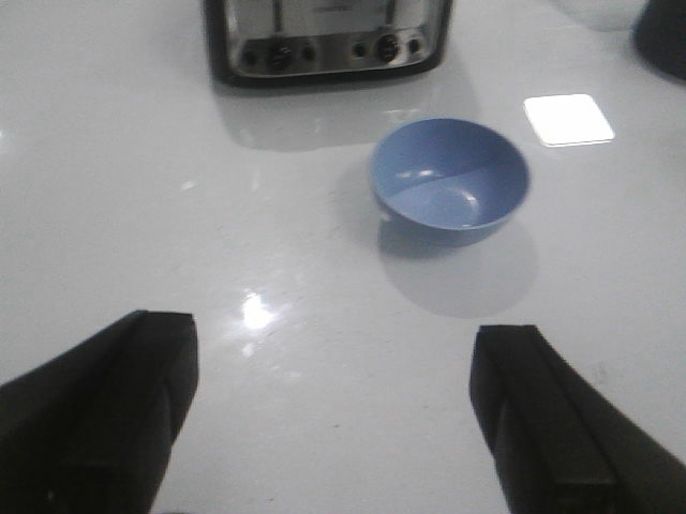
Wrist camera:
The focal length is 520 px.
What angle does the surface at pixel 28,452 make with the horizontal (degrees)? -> 52°
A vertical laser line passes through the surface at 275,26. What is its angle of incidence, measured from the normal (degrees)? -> 90°
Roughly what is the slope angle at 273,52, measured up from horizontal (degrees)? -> 58°
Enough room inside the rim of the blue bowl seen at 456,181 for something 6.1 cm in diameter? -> yes
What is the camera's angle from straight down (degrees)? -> 37°
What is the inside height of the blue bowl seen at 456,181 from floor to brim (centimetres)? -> 5.4 cm
